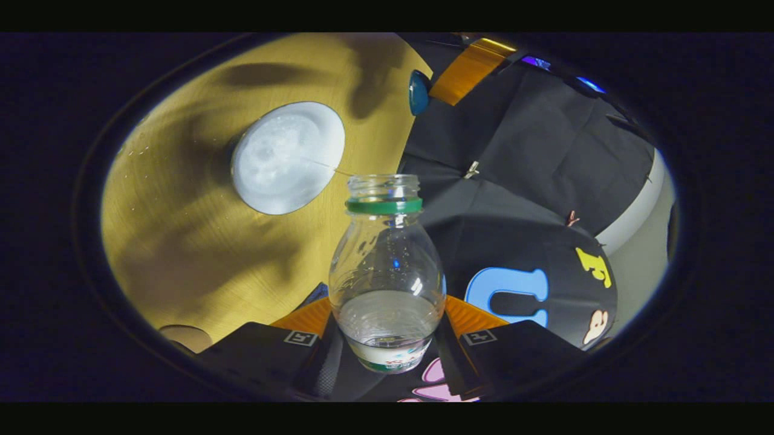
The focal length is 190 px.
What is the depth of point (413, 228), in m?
0.095
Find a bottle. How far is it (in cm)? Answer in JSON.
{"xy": [385, 283], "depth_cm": 8.9}
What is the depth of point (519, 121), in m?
0.550
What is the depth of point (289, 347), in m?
0.061
